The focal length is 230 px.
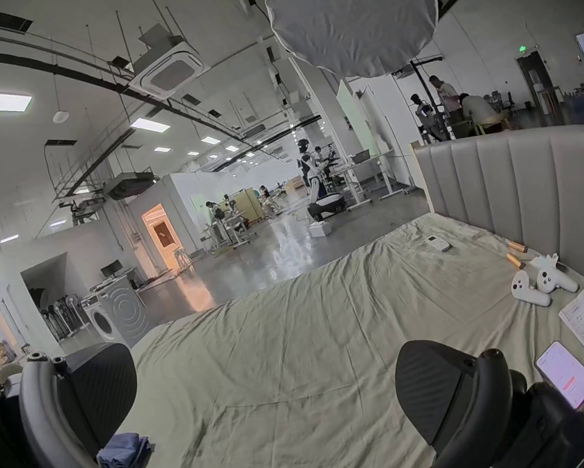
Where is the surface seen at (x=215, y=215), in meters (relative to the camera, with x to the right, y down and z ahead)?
(-2.192, -0.527, 6.413)

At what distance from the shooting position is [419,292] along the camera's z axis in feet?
2.119

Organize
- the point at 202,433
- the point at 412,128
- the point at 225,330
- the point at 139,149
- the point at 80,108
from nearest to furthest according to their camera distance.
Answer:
1. the point at 202,433
2. the point at 225,330
3. the point at 412,128
4. the point at 80,108
5. the point at 139,149

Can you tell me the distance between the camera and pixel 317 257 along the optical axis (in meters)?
2.732

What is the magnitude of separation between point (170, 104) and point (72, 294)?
6311mm

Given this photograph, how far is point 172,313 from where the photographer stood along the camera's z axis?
121.14 inches

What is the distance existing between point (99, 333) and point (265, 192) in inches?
228.03

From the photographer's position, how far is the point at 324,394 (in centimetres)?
46.6

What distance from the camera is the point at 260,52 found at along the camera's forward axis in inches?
215.06

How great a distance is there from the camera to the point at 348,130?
17.748ft

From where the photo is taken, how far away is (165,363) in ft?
2.719

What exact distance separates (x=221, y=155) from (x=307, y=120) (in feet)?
10.215

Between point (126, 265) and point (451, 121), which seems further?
point (126, 265)

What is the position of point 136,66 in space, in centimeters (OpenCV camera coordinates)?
(-213.1, -241.8, 220.1)

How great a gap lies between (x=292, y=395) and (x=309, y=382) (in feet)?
0.184

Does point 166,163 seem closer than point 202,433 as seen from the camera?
No

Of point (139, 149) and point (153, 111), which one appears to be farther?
point (139, 149)

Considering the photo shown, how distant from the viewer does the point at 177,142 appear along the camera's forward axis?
703.6cm

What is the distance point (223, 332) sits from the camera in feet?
3.098

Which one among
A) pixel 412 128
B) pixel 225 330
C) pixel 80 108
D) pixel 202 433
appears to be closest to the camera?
pixel 202 433

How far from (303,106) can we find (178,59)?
17.043 ft

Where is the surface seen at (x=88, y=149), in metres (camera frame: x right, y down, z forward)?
(-6.372, -2.740, 5.070)

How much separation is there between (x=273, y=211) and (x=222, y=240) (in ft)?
5.831
